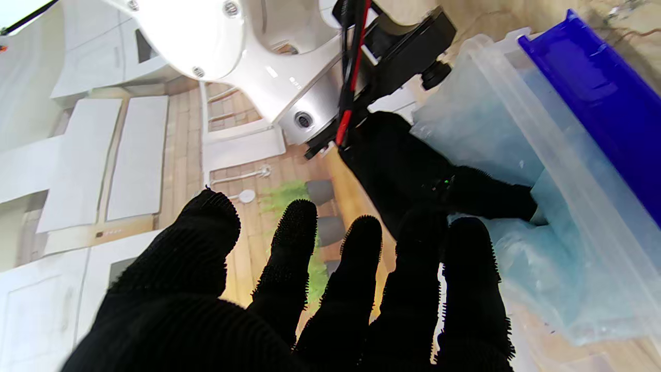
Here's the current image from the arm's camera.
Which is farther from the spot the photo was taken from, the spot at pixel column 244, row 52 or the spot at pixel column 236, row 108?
spot at pixel column 236, row 108
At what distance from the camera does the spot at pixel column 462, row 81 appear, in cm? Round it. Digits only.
18
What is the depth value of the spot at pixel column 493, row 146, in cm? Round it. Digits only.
17
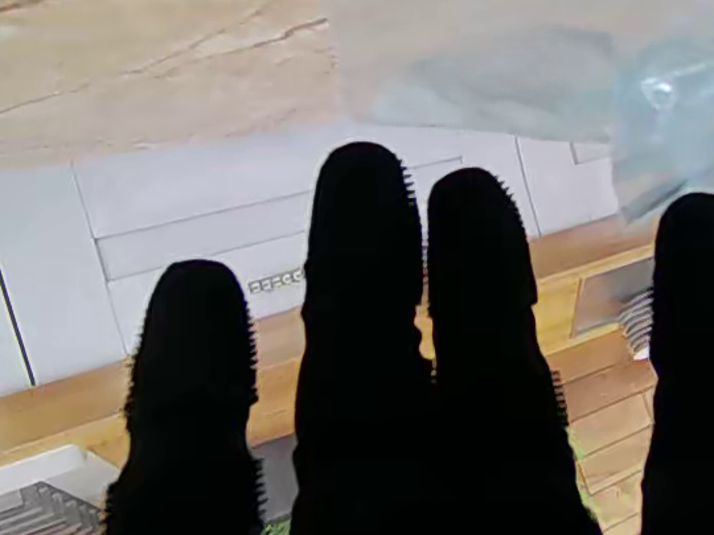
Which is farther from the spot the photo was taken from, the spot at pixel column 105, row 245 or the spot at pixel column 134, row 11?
spot at pixel column 105, row 245
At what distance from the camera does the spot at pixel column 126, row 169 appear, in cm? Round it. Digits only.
48
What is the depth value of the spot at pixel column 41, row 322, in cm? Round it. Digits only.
48
